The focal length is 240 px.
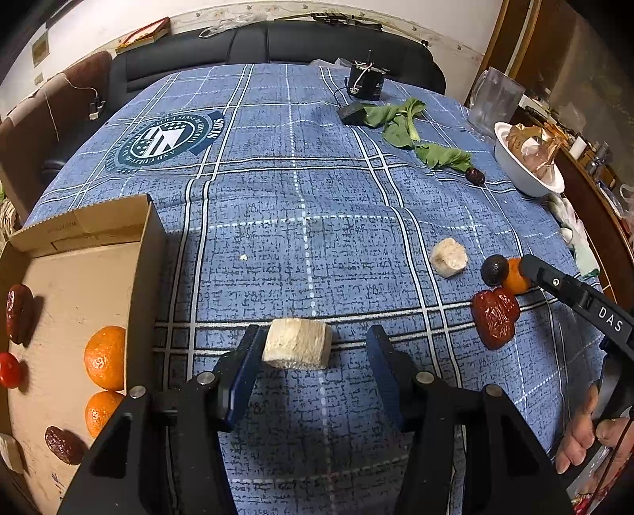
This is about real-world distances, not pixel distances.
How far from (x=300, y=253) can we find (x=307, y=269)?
1.2cm

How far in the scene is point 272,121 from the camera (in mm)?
245

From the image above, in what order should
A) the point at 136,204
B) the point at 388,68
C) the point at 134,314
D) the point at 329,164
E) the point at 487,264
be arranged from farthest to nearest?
1. the point at 388,68
2. the point at 329,164
3. the point at 487,264
4. the point at 136,204
5. the point at 134,314

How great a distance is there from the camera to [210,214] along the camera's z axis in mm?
160

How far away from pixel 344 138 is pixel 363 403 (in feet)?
0.805

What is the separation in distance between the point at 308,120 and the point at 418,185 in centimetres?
15.0

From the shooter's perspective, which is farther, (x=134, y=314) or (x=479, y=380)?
(x=479, y=380)

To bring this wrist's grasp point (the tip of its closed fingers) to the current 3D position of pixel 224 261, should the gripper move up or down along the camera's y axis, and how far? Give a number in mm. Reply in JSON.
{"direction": "up", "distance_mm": 38}

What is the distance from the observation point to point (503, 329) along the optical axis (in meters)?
0.123

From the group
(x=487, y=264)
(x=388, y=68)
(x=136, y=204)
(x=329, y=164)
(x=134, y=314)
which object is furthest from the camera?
(x=388, y=68)

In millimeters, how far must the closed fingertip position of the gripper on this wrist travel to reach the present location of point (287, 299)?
24

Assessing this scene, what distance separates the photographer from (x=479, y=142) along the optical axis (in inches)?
12.01

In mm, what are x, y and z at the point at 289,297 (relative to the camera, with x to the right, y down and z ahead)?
(-15, 18, 141)

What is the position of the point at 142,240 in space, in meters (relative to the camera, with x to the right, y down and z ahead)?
(-0.091, -0.014, 0.105)

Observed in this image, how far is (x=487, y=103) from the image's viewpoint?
0.291 metres

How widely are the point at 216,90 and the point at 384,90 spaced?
11.96 inches

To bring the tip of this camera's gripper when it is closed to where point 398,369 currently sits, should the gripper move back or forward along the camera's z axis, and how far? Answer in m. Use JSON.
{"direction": "back", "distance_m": 0.050}

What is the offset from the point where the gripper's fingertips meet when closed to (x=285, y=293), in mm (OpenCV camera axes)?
(-17, -19, 11)

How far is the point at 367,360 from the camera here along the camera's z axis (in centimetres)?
12.7

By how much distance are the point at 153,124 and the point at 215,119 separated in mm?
98

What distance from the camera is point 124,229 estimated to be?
5.05 inches

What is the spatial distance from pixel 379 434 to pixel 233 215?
164 mm

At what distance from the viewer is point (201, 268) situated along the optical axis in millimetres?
142

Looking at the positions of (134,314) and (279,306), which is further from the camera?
(279,306)

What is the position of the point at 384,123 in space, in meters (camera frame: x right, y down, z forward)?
(0.091, -0.189, 0.271)

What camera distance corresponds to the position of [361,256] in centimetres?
16.0
